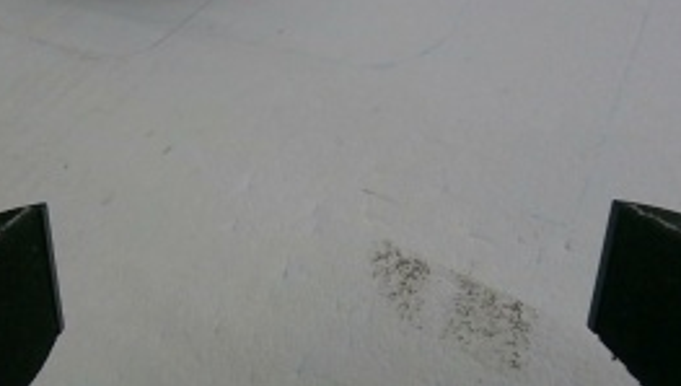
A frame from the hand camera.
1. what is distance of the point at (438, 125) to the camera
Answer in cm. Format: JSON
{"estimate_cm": 22.2}
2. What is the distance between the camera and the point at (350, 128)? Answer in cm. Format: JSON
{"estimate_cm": 22.5}
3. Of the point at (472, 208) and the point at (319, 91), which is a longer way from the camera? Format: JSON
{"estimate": "point at (319, 91)"}
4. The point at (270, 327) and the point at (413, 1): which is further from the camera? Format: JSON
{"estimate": "point at (413, 1)"}
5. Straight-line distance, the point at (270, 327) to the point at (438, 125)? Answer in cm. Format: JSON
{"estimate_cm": 10.3}
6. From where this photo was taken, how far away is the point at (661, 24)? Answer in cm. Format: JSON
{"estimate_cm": 25.3}
